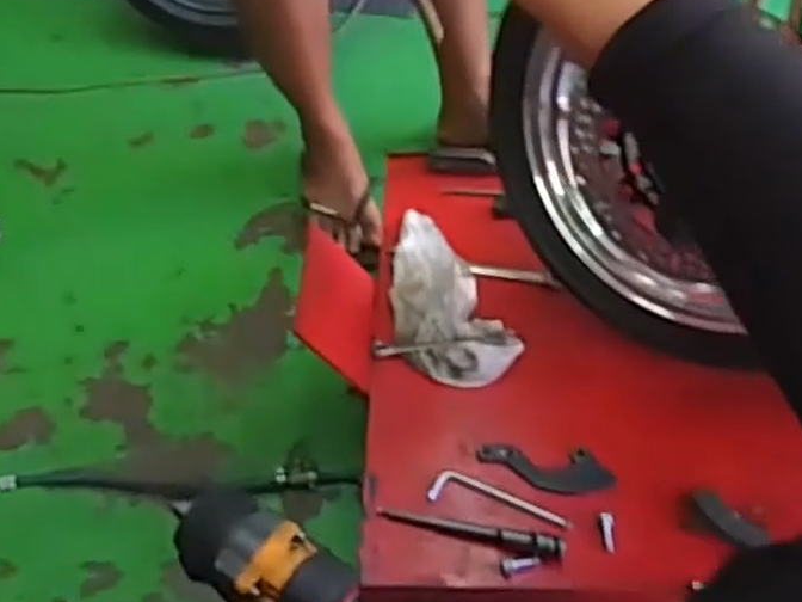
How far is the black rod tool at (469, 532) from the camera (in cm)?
86.8
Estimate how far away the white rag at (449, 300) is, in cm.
104.8
